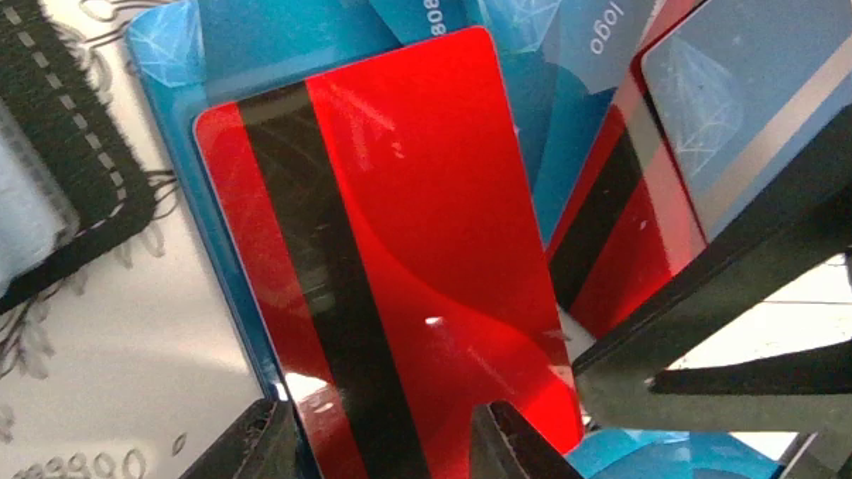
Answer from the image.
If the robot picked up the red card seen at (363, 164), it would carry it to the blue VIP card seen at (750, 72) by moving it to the right in the frame.
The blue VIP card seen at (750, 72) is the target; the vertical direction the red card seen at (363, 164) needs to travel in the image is up.
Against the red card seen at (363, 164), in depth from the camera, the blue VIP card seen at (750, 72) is farther.
